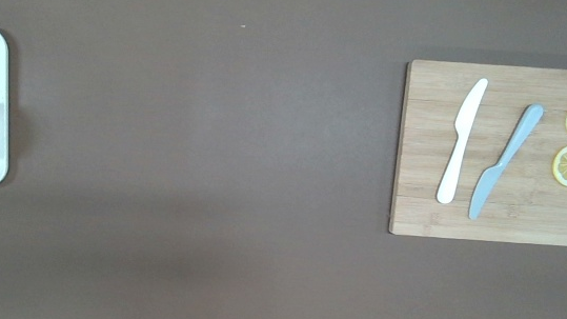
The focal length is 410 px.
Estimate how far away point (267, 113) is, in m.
0.57
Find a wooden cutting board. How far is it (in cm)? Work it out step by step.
Pixel: (529, 208)
Edges: (485, 239), (496, 66)
Span in the image = √((496 - 485)² + (239 - 66)²) = 173 px
Actual span ≈ 23.7 cm
Depth = focal length · actual span / span in the image = 410 · 23.7 / 173 = 56.2 cm
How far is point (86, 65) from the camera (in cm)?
56.0
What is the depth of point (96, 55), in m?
0.56
